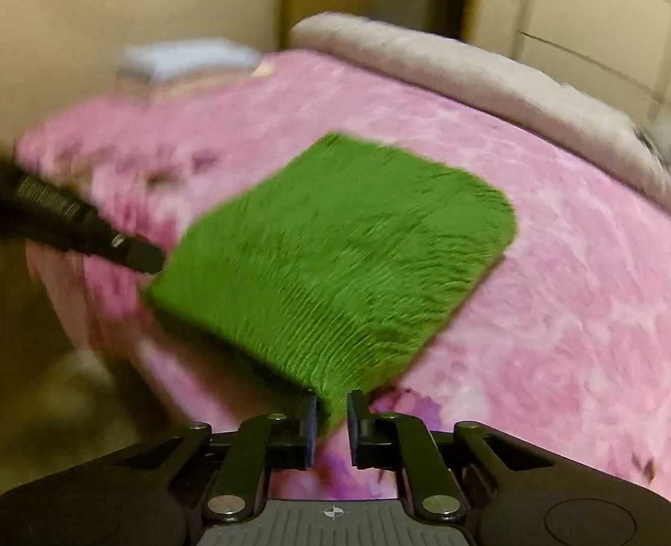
what depth is the surface at (x=389, y=338) at
0.205 metres
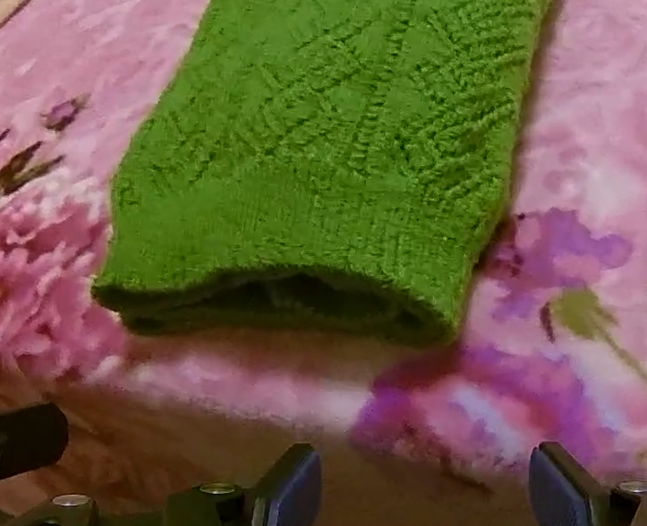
what depth is the surface at (x=107, y=48) at
0.558 metres
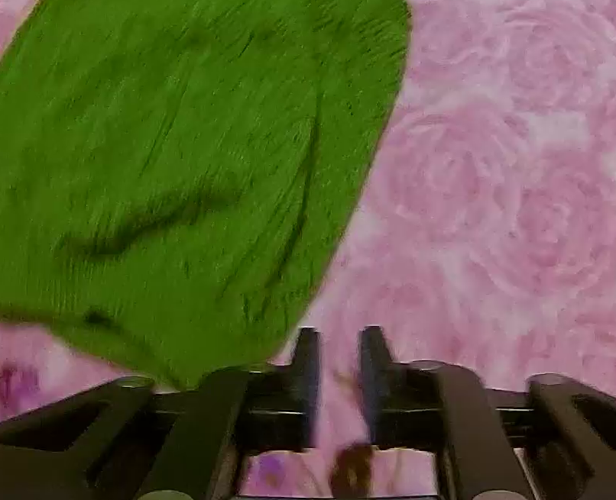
what depth is the surface at (x=175, y=259) at
0.400 metres
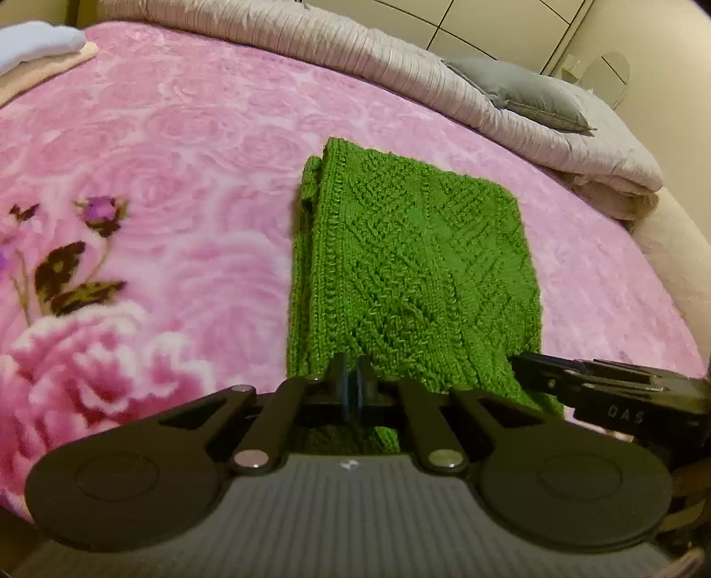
what depth is the surface at (x=273, y=434) at
0.068 metres
